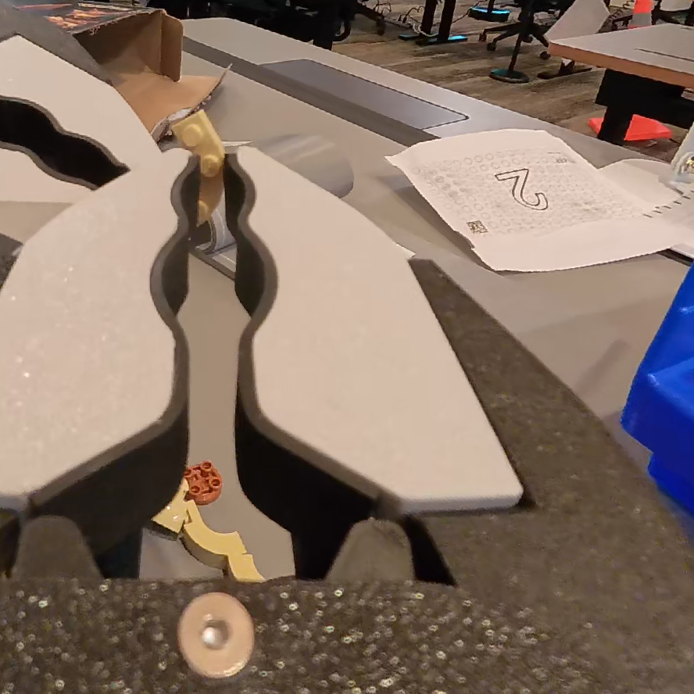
Of the spot at column 668, row 292 and the spot at column 381, row 270, which lies nearer to the camera?
The spot at column 381, row 270 is closer to the camera.
Of the spot at column 570, row 218 and the spot at column 266, row 317, which lies nearer to the camera?
The spot at column 266, row 317 is closer to the camera.
Of the spot at column 53, row 348 and the spot at column 351, row 40, which lies nearer to the camera?
The spot at column 53, row 348 is closer to the camera.
Give the depth of the spot at column 361, row 324 relative to the camera. A rough figure will do.
9 cm, roughly.
